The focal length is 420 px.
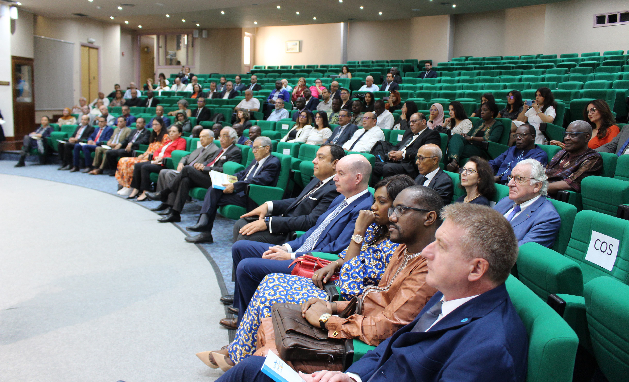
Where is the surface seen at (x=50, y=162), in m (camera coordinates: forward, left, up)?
(8.76, 5.54, 0.61)

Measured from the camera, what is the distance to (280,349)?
1.41 meters

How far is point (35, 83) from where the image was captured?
1143 cm

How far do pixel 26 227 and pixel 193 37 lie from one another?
14.4 m

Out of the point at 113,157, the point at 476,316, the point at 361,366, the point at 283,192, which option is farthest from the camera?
the point at 113,157

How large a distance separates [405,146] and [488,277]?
3600 millimetres

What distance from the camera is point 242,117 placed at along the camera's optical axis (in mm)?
7195

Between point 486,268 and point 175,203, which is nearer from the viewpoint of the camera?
point 486,268

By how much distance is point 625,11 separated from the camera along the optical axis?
37.1ft

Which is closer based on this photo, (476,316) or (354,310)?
(476,316)

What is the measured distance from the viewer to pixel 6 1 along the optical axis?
9727 mm

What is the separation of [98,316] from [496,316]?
225 centimetres

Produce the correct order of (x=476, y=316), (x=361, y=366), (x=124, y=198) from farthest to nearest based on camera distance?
(x=124, y=198) > (x=361, y=366) > (x=476, y=316)

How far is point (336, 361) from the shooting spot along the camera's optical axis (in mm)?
1439

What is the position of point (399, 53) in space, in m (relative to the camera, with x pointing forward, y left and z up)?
(15.68, -3.18, 5.19)

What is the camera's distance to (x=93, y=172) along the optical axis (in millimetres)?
7512

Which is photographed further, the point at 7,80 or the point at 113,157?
the point at 7,80

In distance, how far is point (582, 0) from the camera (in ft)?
39.2

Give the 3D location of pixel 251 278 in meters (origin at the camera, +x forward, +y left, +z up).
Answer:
(2.16, 0.32, -0.45)

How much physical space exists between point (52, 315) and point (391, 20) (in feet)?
51.7

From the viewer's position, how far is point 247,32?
1770 centimetres

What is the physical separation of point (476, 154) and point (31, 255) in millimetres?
4296

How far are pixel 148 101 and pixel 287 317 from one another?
10.6 metres
